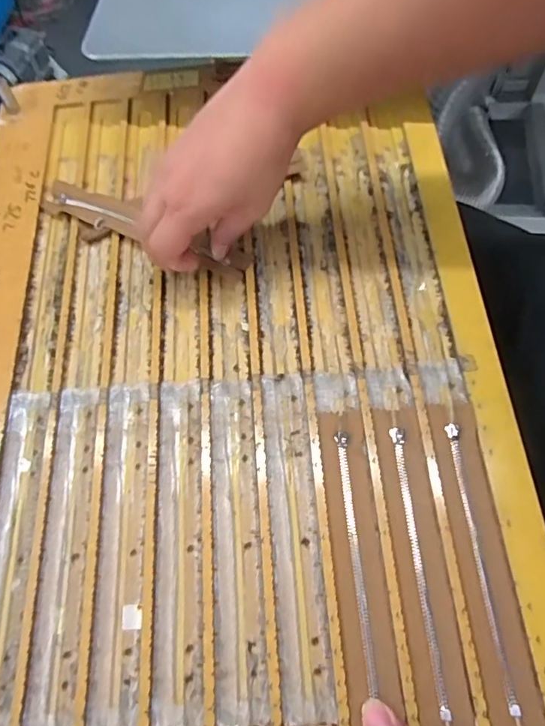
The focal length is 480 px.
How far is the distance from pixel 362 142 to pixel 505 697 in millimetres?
486

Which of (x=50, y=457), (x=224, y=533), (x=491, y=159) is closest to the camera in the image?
(x=224, y=533)

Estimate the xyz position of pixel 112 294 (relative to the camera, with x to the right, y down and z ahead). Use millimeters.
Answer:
(-143, -54, 436)

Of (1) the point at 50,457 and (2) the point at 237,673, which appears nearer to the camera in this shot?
(2) the point at 237,673

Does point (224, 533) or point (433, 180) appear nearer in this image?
point (224, 533)

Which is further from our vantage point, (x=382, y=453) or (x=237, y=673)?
(x=382, y=453)

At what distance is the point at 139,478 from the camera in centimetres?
34.5

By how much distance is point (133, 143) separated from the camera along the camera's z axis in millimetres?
536

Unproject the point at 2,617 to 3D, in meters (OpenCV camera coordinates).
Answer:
(-0.186, 0.176, 0.293)

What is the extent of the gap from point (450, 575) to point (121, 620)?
0.22 meters

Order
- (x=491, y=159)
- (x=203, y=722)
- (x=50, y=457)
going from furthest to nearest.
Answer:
(x=491, y=159)
(x=50, y=457)
(x=203, y=722)

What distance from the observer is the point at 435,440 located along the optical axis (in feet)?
1.15

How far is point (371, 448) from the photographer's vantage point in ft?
1.14

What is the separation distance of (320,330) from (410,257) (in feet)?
0.36

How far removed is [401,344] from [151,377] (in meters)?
0.20

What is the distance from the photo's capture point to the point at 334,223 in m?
0.47

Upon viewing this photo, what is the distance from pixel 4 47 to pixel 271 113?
1.94 m

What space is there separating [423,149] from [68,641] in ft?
1.72

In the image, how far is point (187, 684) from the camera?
10.60 inches

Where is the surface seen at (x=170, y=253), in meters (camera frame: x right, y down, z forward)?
(-0.082, -0.080, 0.394)

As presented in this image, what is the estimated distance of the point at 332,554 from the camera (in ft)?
1.01

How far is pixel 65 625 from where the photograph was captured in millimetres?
290

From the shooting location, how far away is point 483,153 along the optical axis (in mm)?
1187
